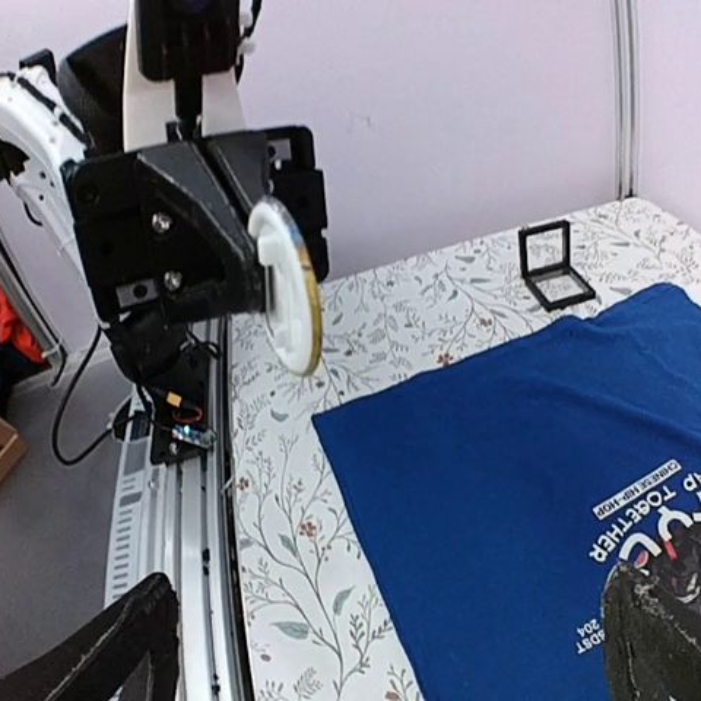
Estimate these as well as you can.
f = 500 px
* **side shift to align with the clothing at (x=625, y=434):** right by 22.3 cm
* **fingertip advance needed to reach the clothing at (x=625, y=434):** 28.0 cm
